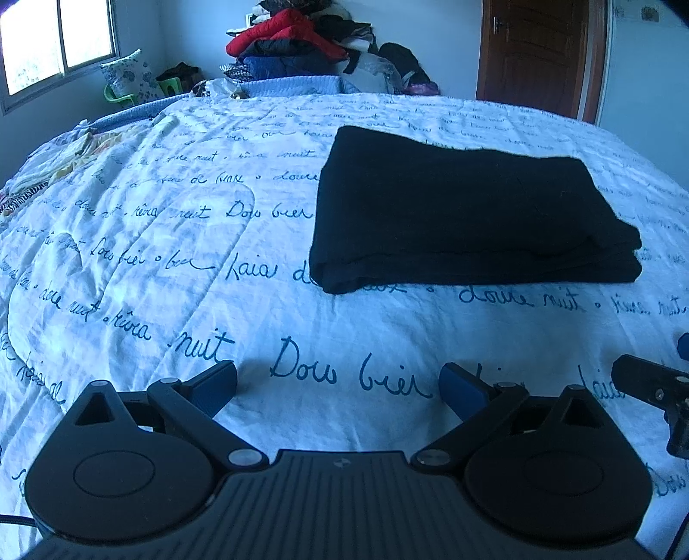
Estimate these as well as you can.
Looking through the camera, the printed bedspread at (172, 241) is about 25 cm away.
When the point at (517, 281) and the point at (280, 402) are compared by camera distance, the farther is the point at (517, 281).
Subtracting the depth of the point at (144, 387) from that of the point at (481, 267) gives 4 cm.
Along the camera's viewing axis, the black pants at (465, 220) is 21 cm out.
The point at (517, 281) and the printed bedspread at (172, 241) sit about 27 cm from each other.
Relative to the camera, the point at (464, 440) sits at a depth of 7 cm.
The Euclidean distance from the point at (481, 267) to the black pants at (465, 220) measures 4 cm.
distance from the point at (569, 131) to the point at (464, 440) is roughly 72 cm
